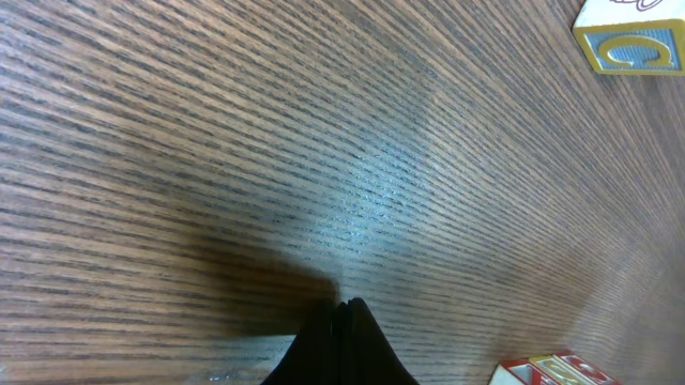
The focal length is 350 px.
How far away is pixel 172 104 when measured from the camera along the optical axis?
62 millimetres

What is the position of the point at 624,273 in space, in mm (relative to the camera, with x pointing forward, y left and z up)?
(227, -185, -53)

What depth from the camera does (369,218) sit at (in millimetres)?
95

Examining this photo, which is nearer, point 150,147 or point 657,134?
point 150,147

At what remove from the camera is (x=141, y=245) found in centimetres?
6.7

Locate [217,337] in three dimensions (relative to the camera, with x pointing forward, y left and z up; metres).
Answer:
(0.082, 0.030, -0.034)

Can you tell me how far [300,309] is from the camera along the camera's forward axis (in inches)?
3.63

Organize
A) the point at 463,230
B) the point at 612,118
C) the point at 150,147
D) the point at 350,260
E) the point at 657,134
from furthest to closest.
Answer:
the point at 657,134, the point at 612,118, the point at 463,230, the point at 350,260, the point at 150,147

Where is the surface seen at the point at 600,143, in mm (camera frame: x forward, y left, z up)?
(153, -114, 22)

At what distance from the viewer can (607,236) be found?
7.54 inches

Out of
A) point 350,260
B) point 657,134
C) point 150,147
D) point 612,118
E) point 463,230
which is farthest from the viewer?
point 657,134

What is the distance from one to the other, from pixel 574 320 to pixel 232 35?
23.6cm

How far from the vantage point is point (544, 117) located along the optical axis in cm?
12.4

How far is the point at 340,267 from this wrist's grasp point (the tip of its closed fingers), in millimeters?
13

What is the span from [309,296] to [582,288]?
180 millimetres

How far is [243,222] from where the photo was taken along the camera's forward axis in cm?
7.6

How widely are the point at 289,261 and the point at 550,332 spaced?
0.575 feet

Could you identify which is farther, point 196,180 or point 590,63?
point 590,63

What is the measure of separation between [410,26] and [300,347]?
7.6cm

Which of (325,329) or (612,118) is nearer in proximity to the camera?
(325,329)

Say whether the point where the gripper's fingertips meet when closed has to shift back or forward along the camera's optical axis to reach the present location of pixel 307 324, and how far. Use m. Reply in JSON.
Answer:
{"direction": "back", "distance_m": 0.020}

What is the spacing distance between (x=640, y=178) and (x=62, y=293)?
25.1 centimetres

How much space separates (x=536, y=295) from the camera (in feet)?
0.55

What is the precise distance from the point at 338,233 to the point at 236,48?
0.163ft

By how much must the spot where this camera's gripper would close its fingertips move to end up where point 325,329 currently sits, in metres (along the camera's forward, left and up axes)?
(-0.022, 0.003, 0.005)

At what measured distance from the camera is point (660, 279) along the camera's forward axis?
0.28m

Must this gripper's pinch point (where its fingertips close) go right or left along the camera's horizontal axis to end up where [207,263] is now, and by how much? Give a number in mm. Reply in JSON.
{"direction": "left", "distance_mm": 29}
